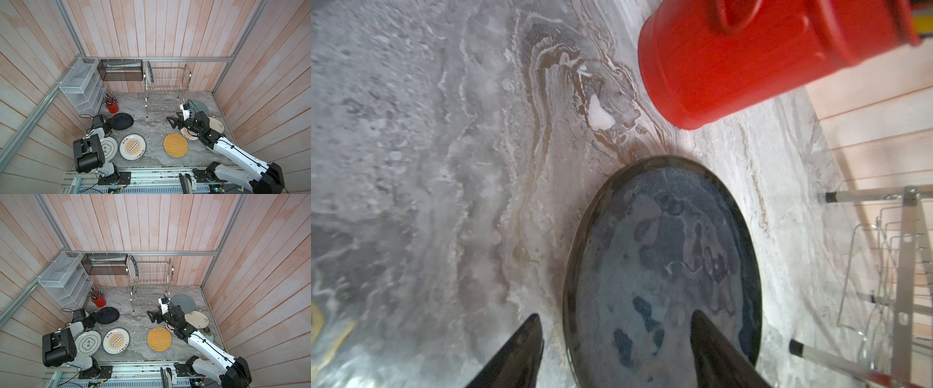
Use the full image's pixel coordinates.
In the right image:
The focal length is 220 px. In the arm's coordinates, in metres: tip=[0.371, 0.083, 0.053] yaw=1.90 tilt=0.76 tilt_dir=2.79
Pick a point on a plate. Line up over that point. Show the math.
Plate: pixel (664, 269)
Going straight down, the gripper lands at: (587, 305)
Offset right in the image: about 0.060 m
Offset up in the image: about 0.010 m
Image right, in the arm's axes = (cos(yaw), sin(yaw)) = (cos(1.90), sin(1.90)) = (-0.323, 0.946)
Image up, in the arm's axes = (-sin(yaw), cos(yaw)) = (-0.946, -0.323)
Move = offset right * image right + offset up * image up = 0.060 * (-0.323, 0.946) + 0.010 * (-0.946, -0.323) = (-0.029, 0.054) m
New position = tip + move = (0.371, 0.083) + (-0.029, 0.054) = (0.342, 0.137) m
Distance to move = sqrt((-0.029)^2 + 0.054^2) = 0.061 m
Lined up before moving (within 0.02 m)? 0.061 >= 0.02, so no
